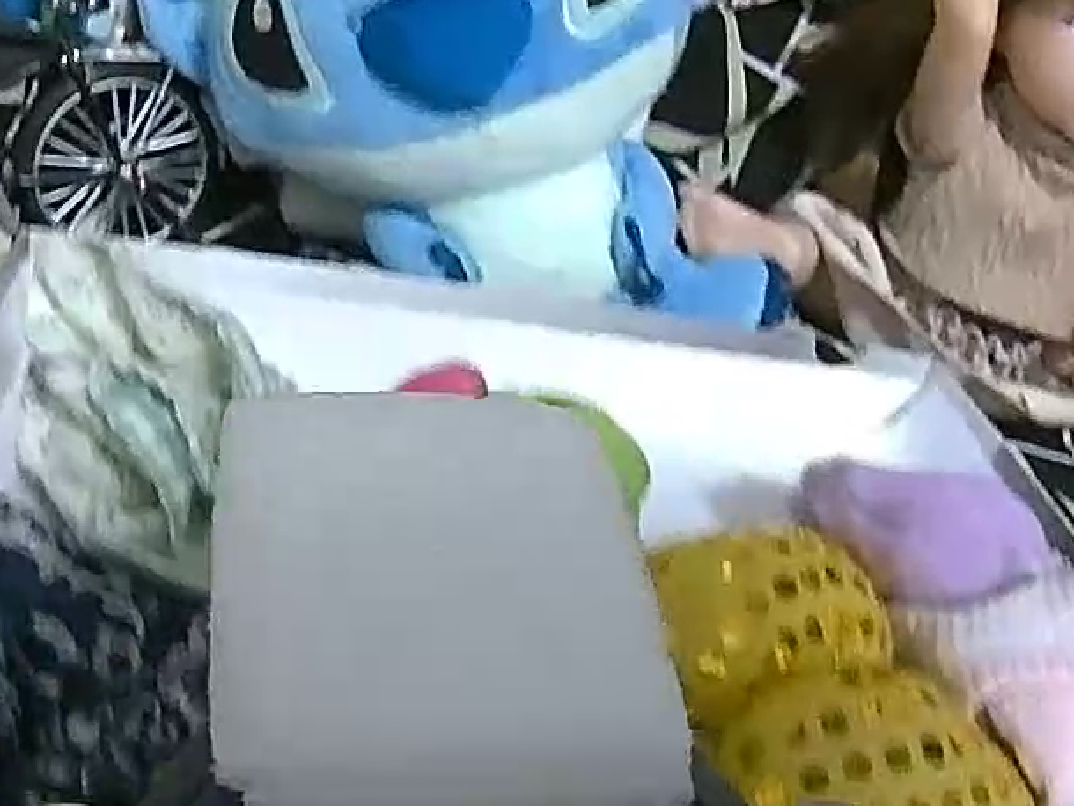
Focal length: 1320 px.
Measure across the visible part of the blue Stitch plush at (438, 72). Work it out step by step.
Actual span ≈ 14.5 cm
Opposite edges: (214, 105), (684, 37)
Span in pixels = √((684 − 214)² + (105 − 37)²) = 475 px
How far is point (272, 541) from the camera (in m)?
0.141
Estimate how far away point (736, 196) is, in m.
0.549
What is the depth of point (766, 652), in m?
0.277
